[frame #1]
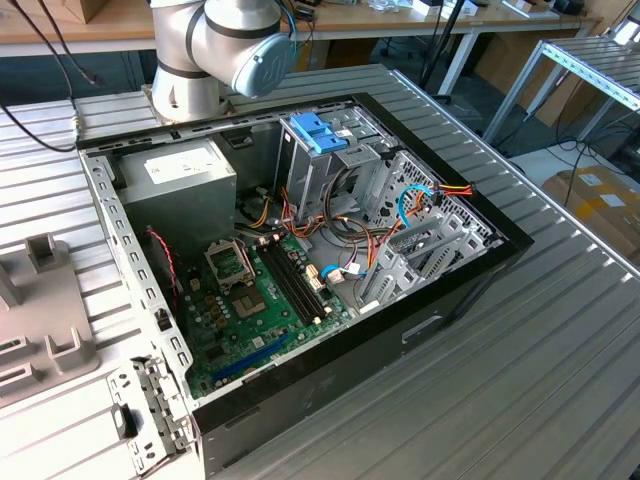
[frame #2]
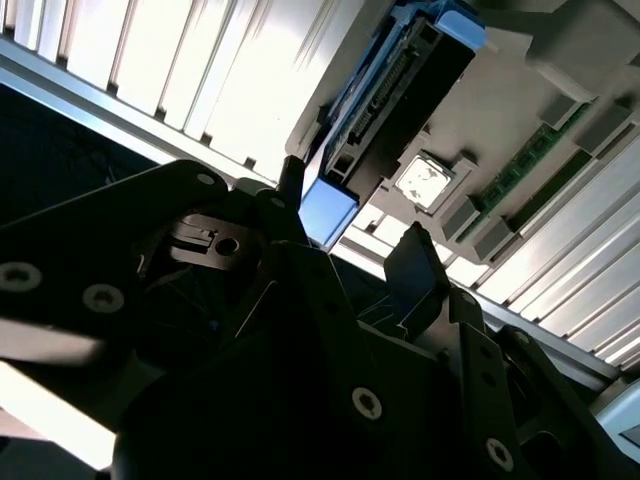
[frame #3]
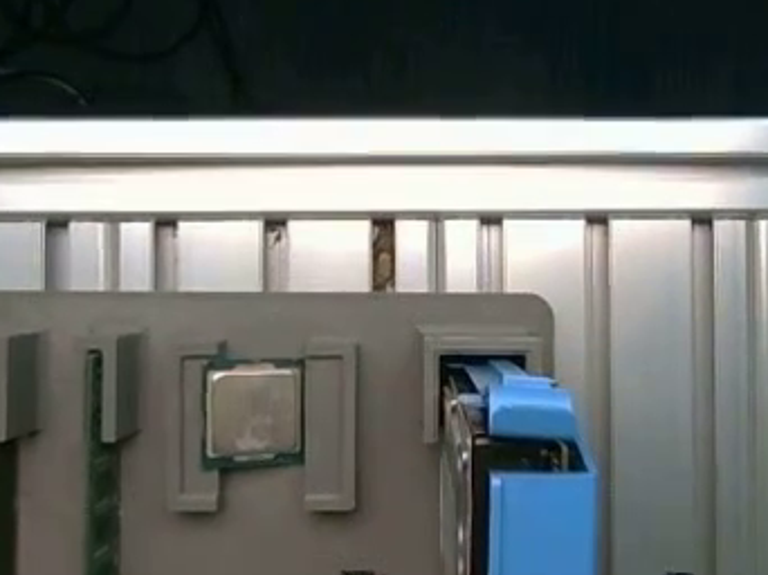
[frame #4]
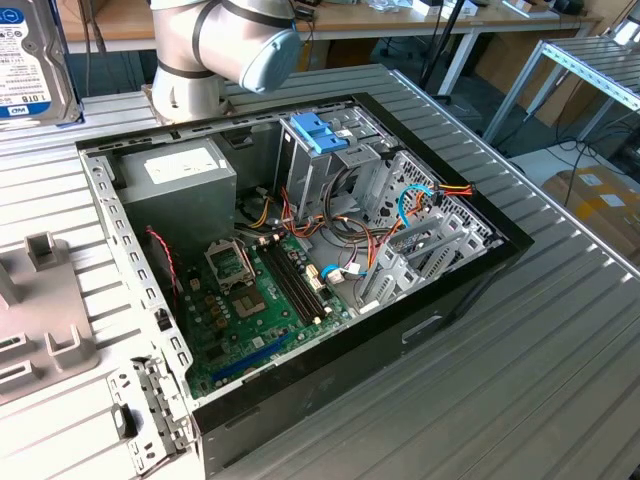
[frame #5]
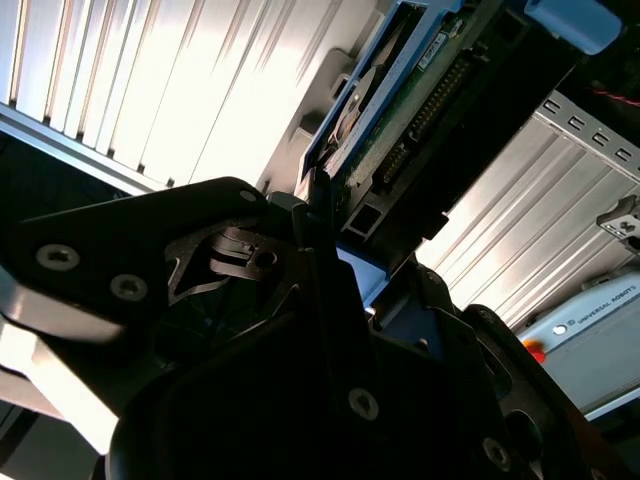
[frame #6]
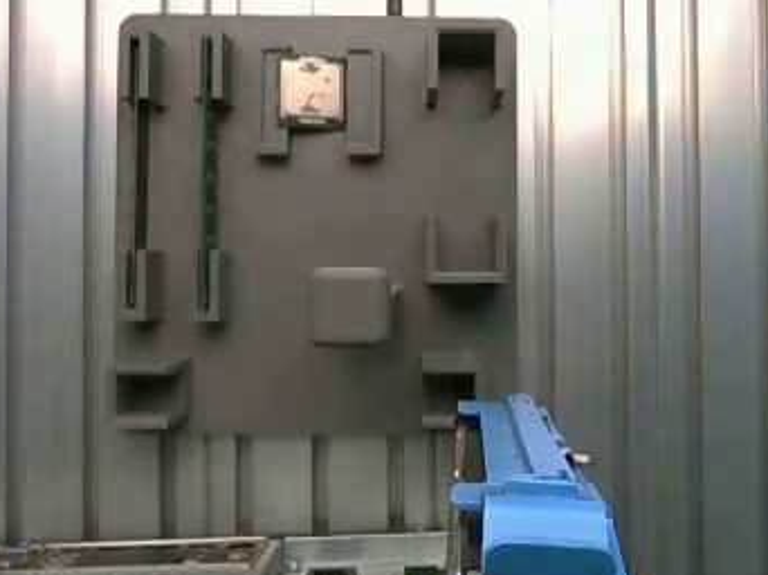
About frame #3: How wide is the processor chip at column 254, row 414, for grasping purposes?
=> ~0.03 m
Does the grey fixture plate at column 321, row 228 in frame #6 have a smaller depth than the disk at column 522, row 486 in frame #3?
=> no
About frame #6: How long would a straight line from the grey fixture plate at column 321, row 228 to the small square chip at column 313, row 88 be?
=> ~0.07 m
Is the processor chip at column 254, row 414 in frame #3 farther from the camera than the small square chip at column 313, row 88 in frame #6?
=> no
